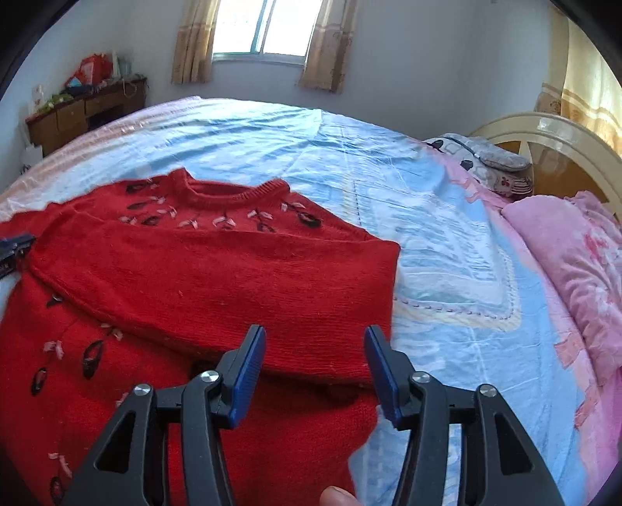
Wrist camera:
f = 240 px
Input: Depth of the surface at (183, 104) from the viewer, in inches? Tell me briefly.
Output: In camera coordinates, the surface at (183, 104) has a depth of 31.2 in.
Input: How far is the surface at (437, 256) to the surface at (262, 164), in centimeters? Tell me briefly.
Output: Taking depth into account, the surface at (437, 256) and the surface at (262, 164) are 29.2 cm apart.
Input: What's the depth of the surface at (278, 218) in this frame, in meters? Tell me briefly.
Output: The surface at (278, 218) lies at roughly 0.244 m from the camera.
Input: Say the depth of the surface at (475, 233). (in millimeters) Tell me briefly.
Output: From the viewpoint of this photo, the surface at (475, 233) is 349 mm away.
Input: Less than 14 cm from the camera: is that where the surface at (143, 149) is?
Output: No
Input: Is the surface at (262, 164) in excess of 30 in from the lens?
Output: No
